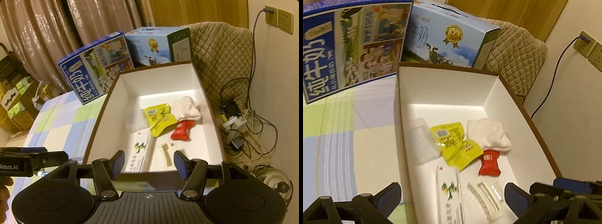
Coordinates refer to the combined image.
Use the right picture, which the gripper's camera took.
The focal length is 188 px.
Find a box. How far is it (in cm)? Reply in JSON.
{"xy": [528, 121], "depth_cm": 35.9}
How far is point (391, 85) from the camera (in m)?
0.472
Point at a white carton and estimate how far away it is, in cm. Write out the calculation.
Position in the image: (452, 206)
Edge pixels: (436, 201), (462, 199)
Size in pixels = √((462 − 436)² + (201 − 199)²) = 26 px
Real size ≈ 4.3 cm
Distance = focal length × real size ÷ size in pixels = 188 × 4.3 ÷ 26 = 31.1 cm
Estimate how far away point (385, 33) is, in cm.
37.3
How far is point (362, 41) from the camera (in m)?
0.344
